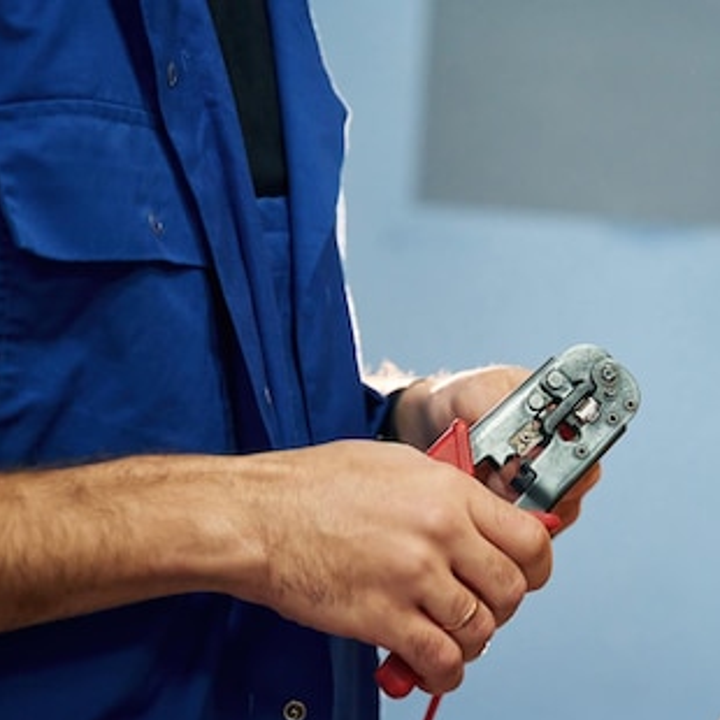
The distance between the lens and the shirt pocket seen at (x=94, y=296) is 1.20 m.
